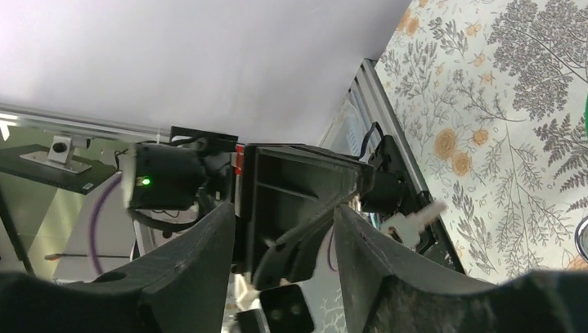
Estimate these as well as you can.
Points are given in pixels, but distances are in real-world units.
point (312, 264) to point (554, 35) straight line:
31 cm
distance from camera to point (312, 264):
26 cm
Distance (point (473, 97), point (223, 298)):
40 cm
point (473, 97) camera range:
42 cm
